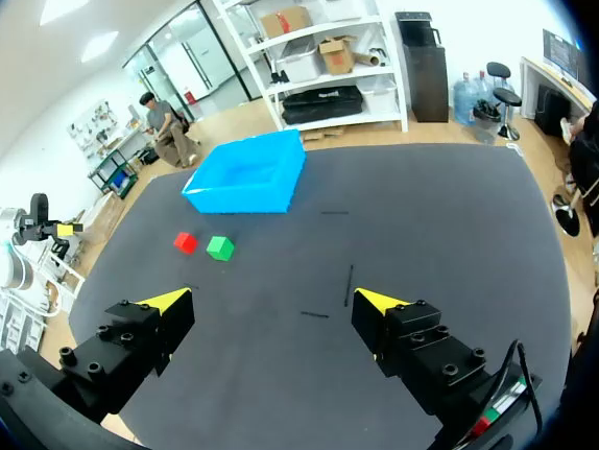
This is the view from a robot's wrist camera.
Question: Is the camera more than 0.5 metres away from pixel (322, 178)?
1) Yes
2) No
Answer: 2)

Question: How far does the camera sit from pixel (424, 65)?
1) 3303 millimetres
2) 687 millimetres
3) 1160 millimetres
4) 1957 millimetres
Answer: 3)

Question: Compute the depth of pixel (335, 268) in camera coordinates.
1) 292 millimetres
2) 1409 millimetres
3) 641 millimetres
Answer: 1)

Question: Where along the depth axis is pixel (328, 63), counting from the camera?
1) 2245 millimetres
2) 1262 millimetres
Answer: 2)

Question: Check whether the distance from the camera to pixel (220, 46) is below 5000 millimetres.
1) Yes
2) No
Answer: 1)

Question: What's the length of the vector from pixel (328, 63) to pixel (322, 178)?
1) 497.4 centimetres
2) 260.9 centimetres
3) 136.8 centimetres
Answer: 3)

